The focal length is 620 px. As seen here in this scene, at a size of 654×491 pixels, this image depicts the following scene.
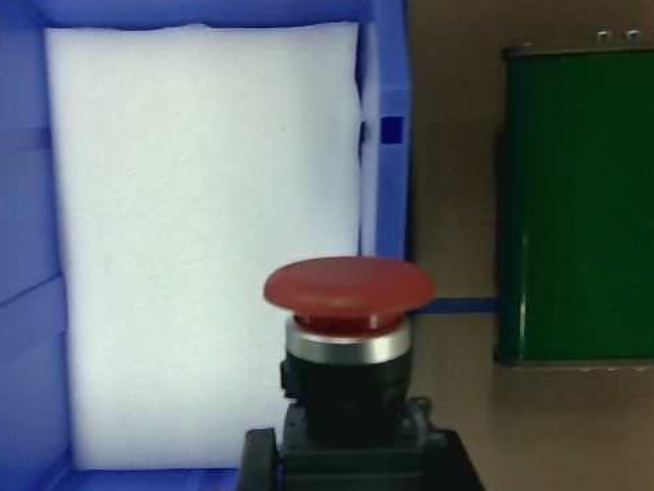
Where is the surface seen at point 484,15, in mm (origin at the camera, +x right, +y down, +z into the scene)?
(90, -132, 359)

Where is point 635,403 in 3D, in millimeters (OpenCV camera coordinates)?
(197, 101, 402)

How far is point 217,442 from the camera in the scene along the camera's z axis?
1.221 ft

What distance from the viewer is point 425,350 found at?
397 millimetres

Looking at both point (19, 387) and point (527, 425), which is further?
point (527, 425)

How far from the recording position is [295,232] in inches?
13.79

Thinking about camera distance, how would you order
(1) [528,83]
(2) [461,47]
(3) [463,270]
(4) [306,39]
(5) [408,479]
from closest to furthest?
(5) [408,479] → (1) [528,83] → (4) [306,39] → (2) [461,47] → (3) [463,270]

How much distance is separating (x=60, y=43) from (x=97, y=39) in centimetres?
2.0

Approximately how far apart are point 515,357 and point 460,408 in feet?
0.311

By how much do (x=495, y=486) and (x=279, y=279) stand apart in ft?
1.092

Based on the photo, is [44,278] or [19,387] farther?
[44,278]

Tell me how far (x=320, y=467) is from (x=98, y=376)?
268mm

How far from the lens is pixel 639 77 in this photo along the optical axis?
29.8cm

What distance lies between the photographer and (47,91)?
33.9 cm

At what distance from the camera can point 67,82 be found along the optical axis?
0.339 meters

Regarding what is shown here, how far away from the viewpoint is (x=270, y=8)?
320 mm

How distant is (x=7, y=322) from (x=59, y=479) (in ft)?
0.364

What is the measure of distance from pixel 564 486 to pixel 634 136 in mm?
238

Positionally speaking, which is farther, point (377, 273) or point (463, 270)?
point (463, 270)

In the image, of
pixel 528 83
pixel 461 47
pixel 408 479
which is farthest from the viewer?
pixel 461 47

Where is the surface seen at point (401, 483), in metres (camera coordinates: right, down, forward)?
(0.016, 0.053, 0.138)

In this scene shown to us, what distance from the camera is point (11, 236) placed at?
0.307 m

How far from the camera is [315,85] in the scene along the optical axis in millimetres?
336
